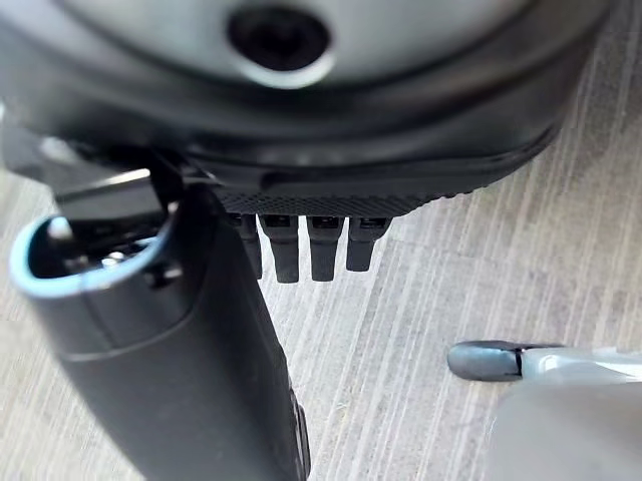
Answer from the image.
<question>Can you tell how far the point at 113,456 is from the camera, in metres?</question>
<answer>Approximately 0.669 metres.</answer>
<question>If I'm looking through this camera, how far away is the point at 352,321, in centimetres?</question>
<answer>The depth is 58.3 centimetres.</answer>
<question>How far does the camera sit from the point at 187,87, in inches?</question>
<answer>1.9 inches or so.</answer>
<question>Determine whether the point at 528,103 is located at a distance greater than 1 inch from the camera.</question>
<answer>yes</answer>
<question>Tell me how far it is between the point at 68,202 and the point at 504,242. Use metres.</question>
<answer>approx 0.621 metres</answer>
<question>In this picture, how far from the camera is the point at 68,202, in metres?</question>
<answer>0.050 metres, roughly.</answer>
